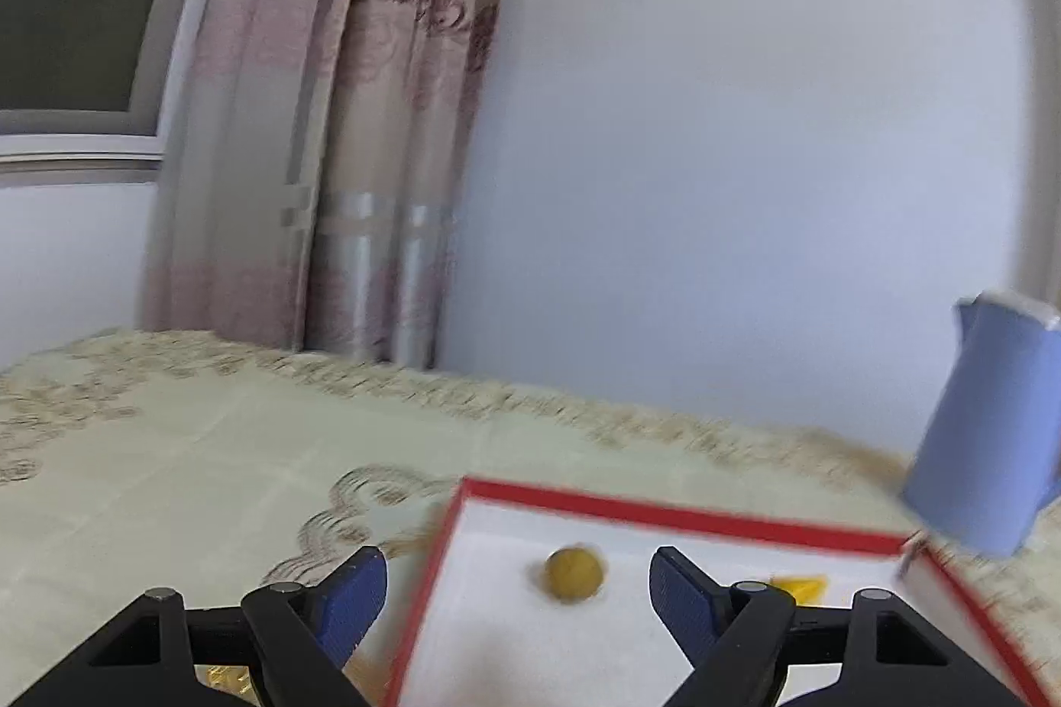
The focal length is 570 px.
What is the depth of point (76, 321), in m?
0.679
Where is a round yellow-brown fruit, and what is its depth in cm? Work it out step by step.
Position in the image: (572, 568)
Edge pixels: (545, 574), (603, 574)
Apparent size = 603 − 545 = 58 px
Physical size ≈ 2.9 cm
Depth = focal length × physical size / apparent size = 570 × 2.9 / 58 = 28.5 cm
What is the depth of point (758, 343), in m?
1.087
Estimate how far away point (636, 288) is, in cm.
115.8
